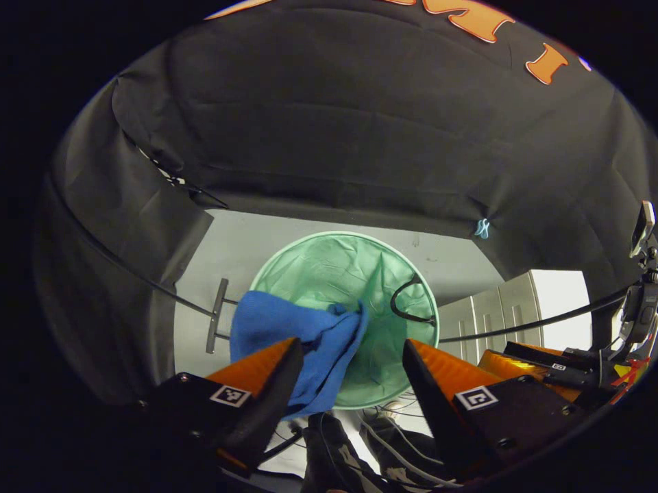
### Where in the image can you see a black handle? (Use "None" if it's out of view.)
x=393, y=303

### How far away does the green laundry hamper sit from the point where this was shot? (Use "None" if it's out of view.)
Around 52.6 cm.

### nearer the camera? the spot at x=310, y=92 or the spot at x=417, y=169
The spot at x=310, y=92 is closer to the camera.

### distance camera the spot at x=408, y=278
Around 44.2 cm.

